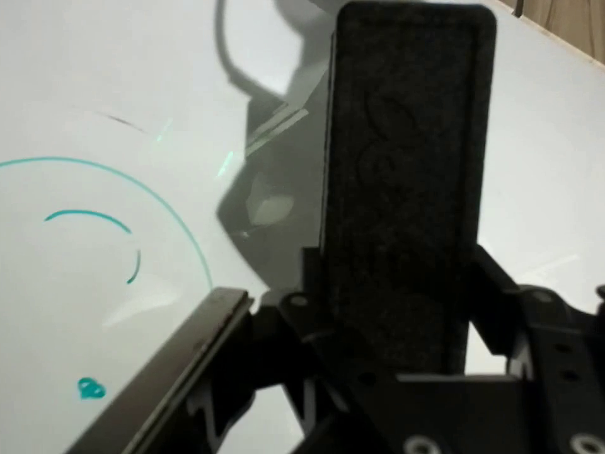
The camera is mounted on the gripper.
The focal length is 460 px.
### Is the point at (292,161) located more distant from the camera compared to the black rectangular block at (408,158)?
yes

